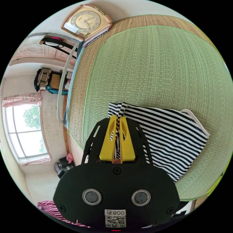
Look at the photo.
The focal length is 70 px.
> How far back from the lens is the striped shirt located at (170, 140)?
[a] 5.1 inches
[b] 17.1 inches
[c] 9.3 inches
[a] 5.1 inches
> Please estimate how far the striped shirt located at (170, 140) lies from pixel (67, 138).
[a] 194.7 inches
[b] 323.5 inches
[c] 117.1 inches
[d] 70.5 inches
[c] 117.1 inches
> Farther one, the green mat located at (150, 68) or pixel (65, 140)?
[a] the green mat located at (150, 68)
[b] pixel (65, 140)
[b] pixel (65, 140)
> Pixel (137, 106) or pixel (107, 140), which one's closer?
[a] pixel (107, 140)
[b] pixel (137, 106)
[a] pixel (107, 140)
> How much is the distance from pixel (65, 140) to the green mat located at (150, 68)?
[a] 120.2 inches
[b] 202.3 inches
[a] 120.2 inches
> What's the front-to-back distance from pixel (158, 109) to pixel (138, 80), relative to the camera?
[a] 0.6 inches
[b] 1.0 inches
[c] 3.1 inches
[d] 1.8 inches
[b] 1.0 inches
